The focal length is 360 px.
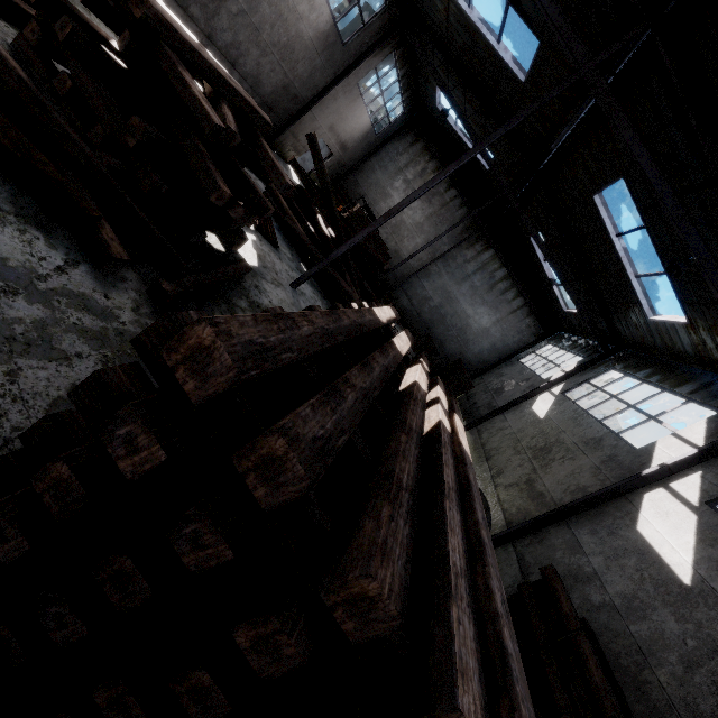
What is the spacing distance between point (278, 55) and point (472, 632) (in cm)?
1651

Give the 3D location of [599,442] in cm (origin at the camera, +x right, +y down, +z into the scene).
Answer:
(675, 234, 1006)

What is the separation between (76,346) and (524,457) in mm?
12034

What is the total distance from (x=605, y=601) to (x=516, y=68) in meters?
14.3

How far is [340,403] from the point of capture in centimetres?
186

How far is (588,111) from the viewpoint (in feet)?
32.1

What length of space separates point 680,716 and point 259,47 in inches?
708

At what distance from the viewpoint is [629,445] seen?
9312 millimetres

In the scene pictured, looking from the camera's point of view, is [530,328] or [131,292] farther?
[530,328]

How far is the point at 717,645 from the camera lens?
4.75m

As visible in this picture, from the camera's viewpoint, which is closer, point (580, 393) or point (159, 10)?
point (159, 10)

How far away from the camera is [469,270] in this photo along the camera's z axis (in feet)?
75.3

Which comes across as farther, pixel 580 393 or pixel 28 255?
pixel 580 393

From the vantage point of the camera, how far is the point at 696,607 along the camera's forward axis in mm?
5266

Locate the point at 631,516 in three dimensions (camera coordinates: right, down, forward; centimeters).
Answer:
(553, 321, 730)

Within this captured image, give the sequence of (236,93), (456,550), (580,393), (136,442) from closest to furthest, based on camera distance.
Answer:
(136,442), (456,550), (236,93), (580,393)

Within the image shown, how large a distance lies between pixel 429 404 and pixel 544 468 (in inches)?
294

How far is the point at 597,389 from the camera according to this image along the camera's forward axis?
13.0m

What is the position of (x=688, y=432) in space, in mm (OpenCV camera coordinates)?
(7767, 1733, 8469)

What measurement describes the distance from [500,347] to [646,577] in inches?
722

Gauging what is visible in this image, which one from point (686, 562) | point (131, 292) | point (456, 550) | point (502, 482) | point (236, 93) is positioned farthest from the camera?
point (502, 482)

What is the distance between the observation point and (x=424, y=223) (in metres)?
23.0

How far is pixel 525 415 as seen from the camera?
14.4 m
